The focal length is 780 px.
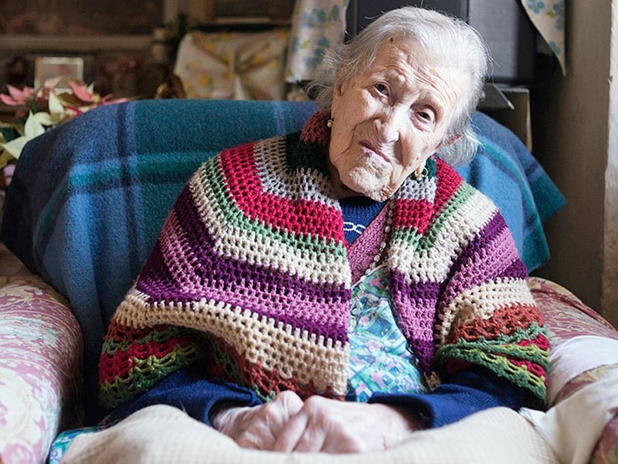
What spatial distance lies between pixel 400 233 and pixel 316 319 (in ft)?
0.76

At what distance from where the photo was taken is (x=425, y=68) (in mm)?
1285

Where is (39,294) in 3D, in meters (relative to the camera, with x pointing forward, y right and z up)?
(1.49, -0.51, -0.12)

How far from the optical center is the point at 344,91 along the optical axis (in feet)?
4.44

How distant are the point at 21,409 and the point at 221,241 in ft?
1.29

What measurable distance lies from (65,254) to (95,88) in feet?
9.59

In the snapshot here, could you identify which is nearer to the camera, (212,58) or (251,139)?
(251,139)

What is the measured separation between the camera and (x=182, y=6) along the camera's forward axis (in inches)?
163

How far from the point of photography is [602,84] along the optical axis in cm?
184

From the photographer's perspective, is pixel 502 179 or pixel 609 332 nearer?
pixel 609 332

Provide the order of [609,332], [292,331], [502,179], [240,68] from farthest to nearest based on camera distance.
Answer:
[240,68], [502,179], [609,332], [292,331]

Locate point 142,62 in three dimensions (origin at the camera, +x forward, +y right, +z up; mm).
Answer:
(4179, -885, 904)

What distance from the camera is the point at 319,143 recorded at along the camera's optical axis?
137 centimetres

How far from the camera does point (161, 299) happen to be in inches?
47.9

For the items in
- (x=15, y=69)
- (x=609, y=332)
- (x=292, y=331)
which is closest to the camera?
(x=292, y=331)

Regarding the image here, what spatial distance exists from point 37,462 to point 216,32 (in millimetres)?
2620

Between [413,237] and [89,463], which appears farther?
[413,237]

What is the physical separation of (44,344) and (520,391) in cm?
76

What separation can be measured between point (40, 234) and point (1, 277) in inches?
15.6

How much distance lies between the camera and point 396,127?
4.21 ft

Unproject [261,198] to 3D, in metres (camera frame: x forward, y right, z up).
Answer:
(1.31, -0.08, 0.06)

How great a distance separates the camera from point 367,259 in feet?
4.47

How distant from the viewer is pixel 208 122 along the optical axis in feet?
5.34
